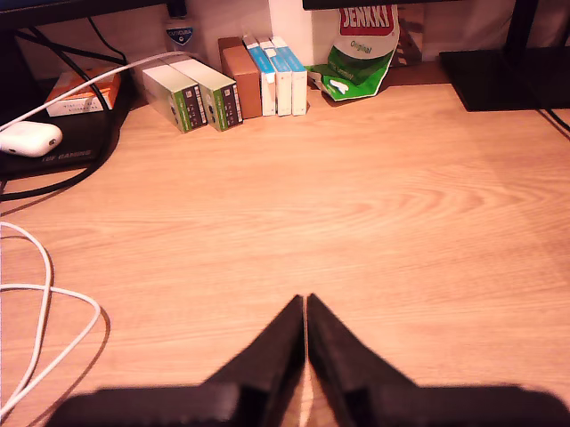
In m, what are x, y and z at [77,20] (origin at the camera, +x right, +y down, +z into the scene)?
(-0.285, -0.264, 0.530)

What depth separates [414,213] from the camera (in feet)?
1.091

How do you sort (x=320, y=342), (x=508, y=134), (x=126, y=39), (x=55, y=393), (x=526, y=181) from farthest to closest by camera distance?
1. (x=126, y=39)
2. (x=508, y=134)
3. (x=526, y=181)
4. (x=55, y=393)
5. (x=320, y=342)

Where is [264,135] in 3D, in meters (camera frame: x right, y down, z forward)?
(-0.035, -0.098, 0.455)

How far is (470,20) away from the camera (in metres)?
0.555

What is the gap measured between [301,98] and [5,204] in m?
0.325

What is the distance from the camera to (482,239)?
30.4 centimetres

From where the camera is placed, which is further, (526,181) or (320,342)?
(526,181)

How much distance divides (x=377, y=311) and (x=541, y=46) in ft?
1.748

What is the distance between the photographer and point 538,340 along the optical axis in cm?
23.8

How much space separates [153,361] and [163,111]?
0.350 meters

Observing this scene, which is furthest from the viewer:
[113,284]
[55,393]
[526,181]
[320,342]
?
[526,181]

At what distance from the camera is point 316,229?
1.074 feet

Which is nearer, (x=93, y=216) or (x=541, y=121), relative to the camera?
(x=93, y=216)

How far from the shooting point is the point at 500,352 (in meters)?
0.234

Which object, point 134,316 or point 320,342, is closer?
point 320,342

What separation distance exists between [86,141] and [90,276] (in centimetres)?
20.5

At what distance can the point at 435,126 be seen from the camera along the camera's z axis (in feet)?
1.436

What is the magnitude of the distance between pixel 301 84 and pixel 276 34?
148mm

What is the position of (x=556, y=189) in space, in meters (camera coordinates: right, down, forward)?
(0.221, -0.028, 0.343)

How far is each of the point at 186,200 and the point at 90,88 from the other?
0.806 ft

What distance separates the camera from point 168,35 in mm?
547

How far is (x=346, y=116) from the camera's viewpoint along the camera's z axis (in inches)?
18.75
